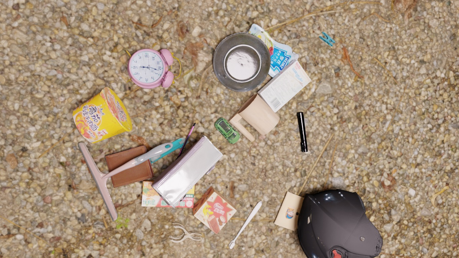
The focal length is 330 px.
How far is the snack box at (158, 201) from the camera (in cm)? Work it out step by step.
Opposite edges: (141, 193), (193, 197)
Actual span ≈ 15.9 cm
Apparent span = √((193 - 141)² + (197 - 193)²) = 52 px
Distance from the camera = focal length · actual span / apparent span = 330 · 15.9 / 52 = 100.9 cm
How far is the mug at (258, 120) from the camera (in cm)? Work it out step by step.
Opposite edges: (241, 133), (269, 105)
Actual span ≈ 12.0 cm
Apparent span = √((269 - 241)² + (133 - 105)²) = 40 px
Distance from the camera = focal length · actual span / apparent span = 330 · 12.0 / 40 = 99.0 cm
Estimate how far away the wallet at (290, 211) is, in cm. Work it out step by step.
Opposite edges: (297, 194), (284, 228)
Actual span ≈ 11.6 cm
Apparent span = √((297 - 284)² + (228 - 194)²) = 36 px
Distance from the camera = focal length · actual span / apparent span = 330 · 11.6 / 36 = 106.3 cm
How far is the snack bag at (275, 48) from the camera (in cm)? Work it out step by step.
Opposite edges: (253, 23), (285, 67)
Actual span ≈ 16.8 cm
Apparent span = √((285 - 253)² + (67 - 23)²) = 54 px
Distance from the camera = focal length · actual span / apparent span = 330 · 16.8 / 54 = 102.7 cm
